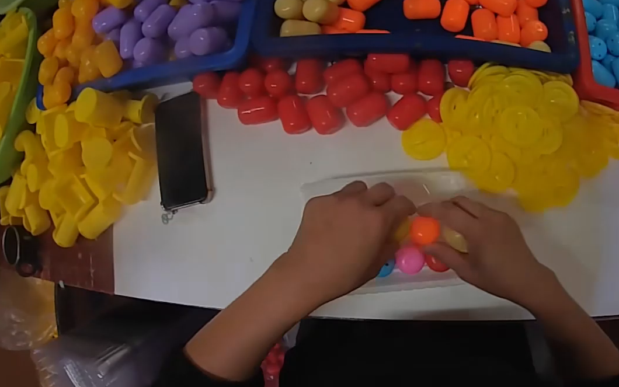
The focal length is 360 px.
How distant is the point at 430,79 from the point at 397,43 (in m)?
0.066

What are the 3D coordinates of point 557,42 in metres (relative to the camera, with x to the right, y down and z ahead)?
(0.279, -0.195, 0.328)

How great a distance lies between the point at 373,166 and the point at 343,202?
0.461 ft

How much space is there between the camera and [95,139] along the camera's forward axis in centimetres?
39.0

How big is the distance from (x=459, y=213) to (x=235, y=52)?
0.957 ft

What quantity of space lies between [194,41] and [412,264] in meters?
0.341

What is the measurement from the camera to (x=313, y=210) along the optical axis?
0.967 feet

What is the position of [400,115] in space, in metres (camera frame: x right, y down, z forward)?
(0.099, -0.090, 0.394)

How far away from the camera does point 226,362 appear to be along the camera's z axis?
0.274 m

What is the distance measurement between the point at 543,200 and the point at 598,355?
20.2cm

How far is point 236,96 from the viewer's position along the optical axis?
0.422 metres

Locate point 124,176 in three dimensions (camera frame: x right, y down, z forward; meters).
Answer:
(-0.250, -0.029, 0.436)

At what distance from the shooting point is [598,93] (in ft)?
1.017

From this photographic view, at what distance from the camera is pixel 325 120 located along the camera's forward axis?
40.6 centimetres

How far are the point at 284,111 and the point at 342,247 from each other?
20.6 centimetres

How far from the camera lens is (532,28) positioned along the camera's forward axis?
1.154ft

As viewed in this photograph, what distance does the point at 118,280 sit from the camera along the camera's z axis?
0.468 metres

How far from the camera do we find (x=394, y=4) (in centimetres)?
41.2
